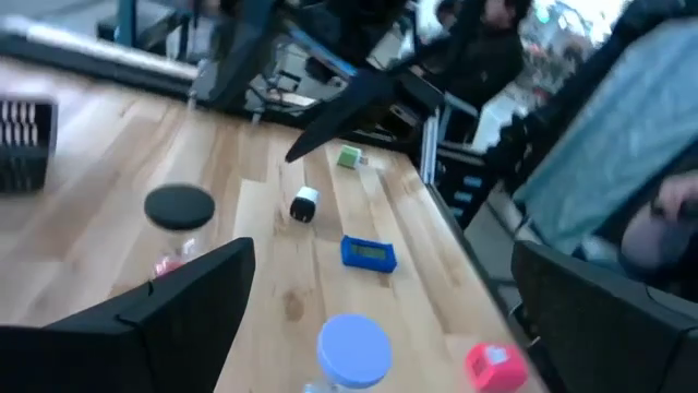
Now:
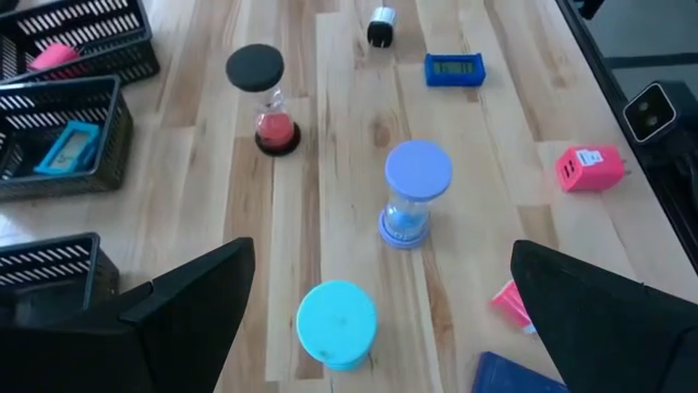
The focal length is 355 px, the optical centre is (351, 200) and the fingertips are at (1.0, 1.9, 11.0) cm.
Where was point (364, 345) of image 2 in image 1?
out of view
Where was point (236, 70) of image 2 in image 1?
[157, 203]
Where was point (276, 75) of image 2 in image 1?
[203, 218]
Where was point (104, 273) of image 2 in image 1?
out of view
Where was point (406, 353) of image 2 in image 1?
out of view
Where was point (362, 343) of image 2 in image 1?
out of view
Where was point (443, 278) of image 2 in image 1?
out of view
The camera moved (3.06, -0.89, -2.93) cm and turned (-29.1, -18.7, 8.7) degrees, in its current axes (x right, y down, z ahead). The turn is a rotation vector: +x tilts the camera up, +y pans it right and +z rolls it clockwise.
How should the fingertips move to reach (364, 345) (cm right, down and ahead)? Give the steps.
Same point in image 1: out of view, so can't triangulate
Depth ≈ 18.8 cm
Right of the camera = (x − centre x) × depth / focal length = (364 − 351) × 18.8 / 355 = 0.7 cm
Down from the camera = (y − centre y) × depth / focal length = (345 − 200) × 18.8 / 355 = 7.7 cm
Offset = (right, down, depth) − fingertips = (0.7, 7.7, 18.8) − (1.0, 1.9, 11.0) = (-0.3, 5.8, 7.8) cm
Between the fingers? no
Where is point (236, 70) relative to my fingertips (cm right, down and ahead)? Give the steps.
Same point in image 1: (157, 203)
Lens distortion: small
Corrected for the turn = (157, 203) rotated by (29.1, 18.7, -8.7) degrees = (266, 40)
Parallax in x = 266 − 236 = 30 px
Pixels from centre = 266 − 351 = -85 px
Depth = (focal length × move right − pixels from centre × move ahead) / parallax = (355 × 3.06 − (-85) × (-2.93)) / 30 = (1086.3 − 249.05) / 30 = 837.25 / 30 = 27.9 cm
Right of the camera ≈ -9.2 cm
Down from the camera ≈ -10.4 cm
Offset = (right, down, depth) − fingertips = (-9.2, -10.4, 27.9) − (1.0, 1.9, 11.0) = (-10.2, -12.3, 16.9) cm
Between the fingers? no
